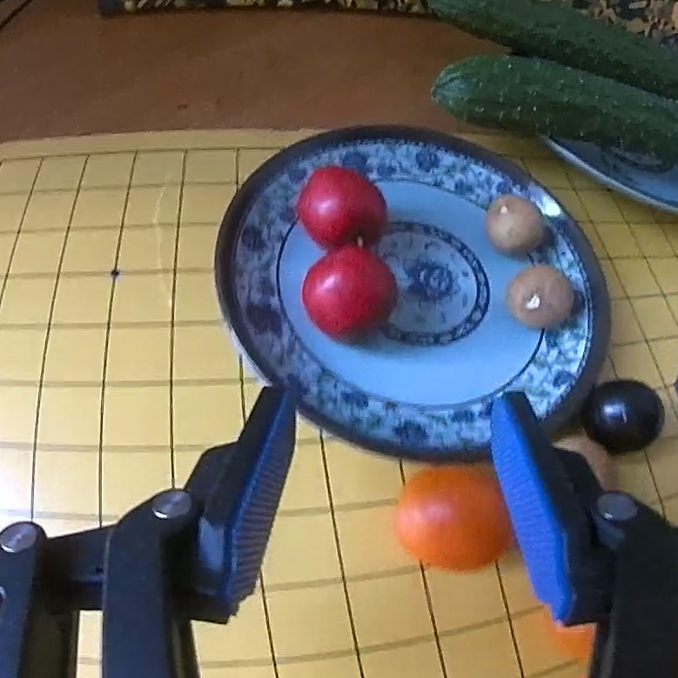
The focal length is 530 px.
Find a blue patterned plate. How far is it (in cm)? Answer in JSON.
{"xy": [412, 412], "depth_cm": 16.6}
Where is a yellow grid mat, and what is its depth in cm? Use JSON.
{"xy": [47, 333], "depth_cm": 15.9}
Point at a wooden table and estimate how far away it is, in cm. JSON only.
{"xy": [204, 81], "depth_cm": 26.6}
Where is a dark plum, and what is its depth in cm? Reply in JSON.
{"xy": [626, 416], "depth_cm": 15.6}
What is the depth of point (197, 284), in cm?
18.5
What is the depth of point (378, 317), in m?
0.166
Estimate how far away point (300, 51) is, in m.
0.298
